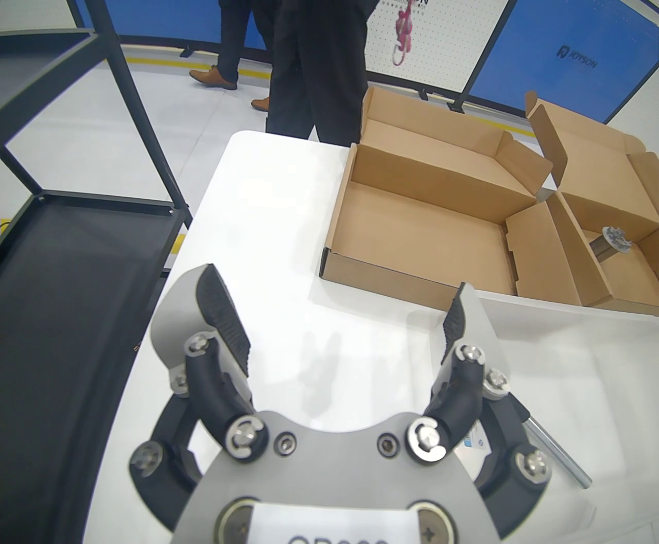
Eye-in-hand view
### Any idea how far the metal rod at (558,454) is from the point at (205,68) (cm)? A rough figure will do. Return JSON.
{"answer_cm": 239}

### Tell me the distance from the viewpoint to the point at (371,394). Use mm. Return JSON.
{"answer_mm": 267}

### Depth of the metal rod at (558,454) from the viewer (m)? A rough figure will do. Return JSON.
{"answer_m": 0.26}

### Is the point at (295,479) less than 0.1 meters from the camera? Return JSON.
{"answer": true}

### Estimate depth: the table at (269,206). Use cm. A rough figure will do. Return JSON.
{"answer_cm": 38}

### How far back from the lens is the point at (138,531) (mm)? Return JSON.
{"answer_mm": 181}

